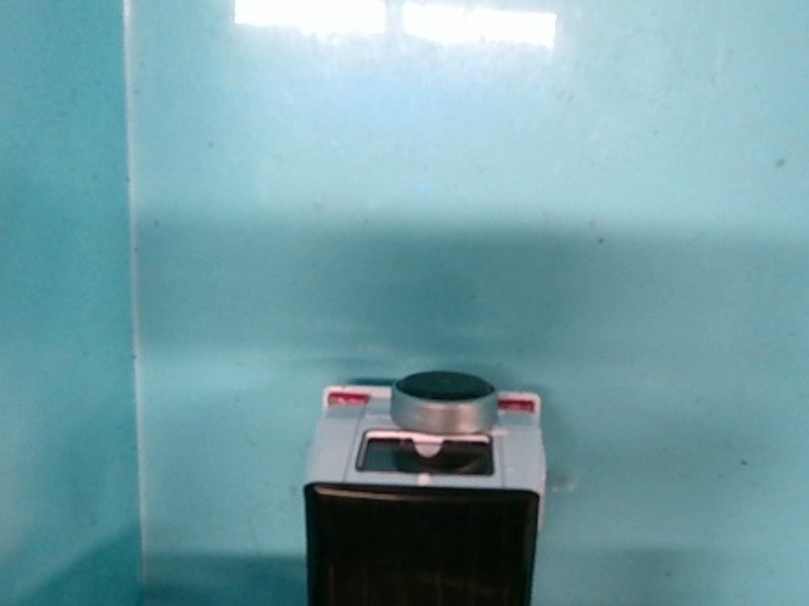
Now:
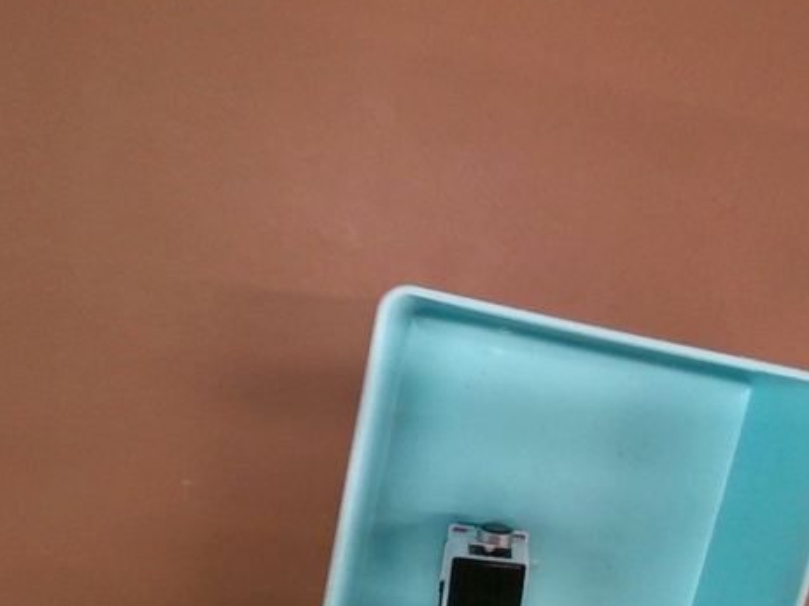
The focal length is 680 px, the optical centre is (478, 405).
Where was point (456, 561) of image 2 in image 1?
[316, 497]
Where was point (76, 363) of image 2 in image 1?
out of view
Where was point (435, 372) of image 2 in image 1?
out of view
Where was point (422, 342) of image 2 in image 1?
out of view
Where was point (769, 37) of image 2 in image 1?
out of view
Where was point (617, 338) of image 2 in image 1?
out of view
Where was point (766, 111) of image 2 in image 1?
out of view
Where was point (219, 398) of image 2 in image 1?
out of view
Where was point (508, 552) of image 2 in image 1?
[484, 454]
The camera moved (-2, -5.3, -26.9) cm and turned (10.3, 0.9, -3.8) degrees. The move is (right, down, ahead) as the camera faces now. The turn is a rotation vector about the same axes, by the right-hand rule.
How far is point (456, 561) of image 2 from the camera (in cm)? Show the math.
Match in image 1: (316, 497)
Lens distortion: small
With the camera's turn undone = (316, 497) rotated by (-10.3, -0.9, 3.8) degrees = (288, 615)
Disparity in x = 288 - 456 = -168 px
Pixels from centre = 288 - 478 = -190 px
Depth = (focal length * move right - pixels from centre * move ahead) / disparity = (680 * (-2) - (-190) * (-26.9)) / (-168) = (-1360 - 5111) / (-168) = -6471 / (-168) = 38.5 cm
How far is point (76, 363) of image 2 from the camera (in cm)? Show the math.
Match in image 1: out of view, so can't triangulate
Depth by eye ~ 40.7 cm
